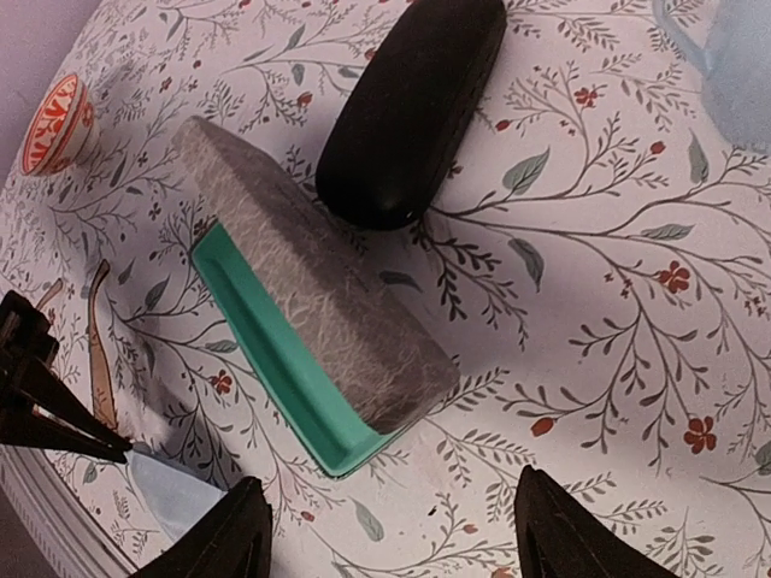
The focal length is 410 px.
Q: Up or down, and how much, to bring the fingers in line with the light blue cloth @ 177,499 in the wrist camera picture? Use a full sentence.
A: From the hand camera's perspective, the light blue cloth @ 177,499 is offset from the gripper centerline by 99mm down.
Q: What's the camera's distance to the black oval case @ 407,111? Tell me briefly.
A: The depth of the black oval case is 178mm.
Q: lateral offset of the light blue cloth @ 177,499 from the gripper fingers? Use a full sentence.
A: The side offset from the fingertips to the light blue cloth @ 177,499 works out to 117mm left.
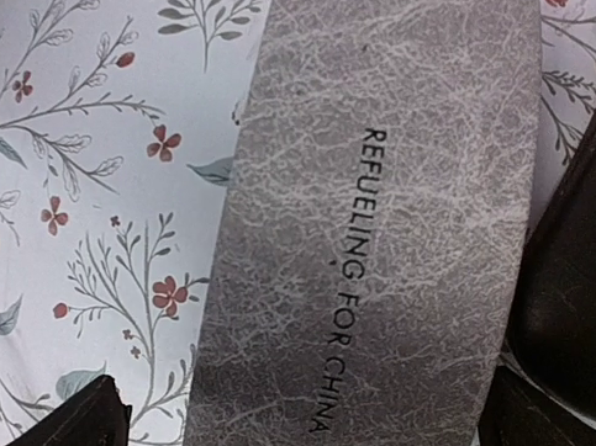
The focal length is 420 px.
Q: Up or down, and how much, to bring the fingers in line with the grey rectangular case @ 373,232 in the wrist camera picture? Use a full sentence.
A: From the hand camera's perspective, the grey rectangular case is offset from the gripper centerline by 44mm up.
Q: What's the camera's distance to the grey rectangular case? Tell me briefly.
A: The depth of the grey rectangular case is 83mm.
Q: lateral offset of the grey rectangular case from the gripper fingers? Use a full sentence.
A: The side offset from the fingertips to the grey rectangular case works out to 14mm right.
